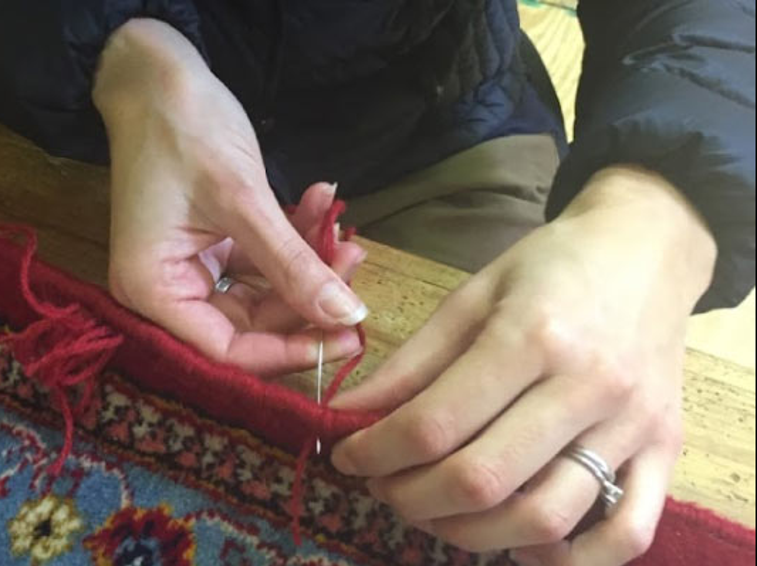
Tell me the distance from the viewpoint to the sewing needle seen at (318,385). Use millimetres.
538 mm.
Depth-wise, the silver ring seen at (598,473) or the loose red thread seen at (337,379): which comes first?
The silver ring.
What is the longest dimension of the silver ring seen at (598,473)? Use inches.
0.9 in.
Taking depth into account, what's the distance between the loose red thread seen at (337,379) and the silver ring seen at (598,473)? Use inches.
4.6 in.
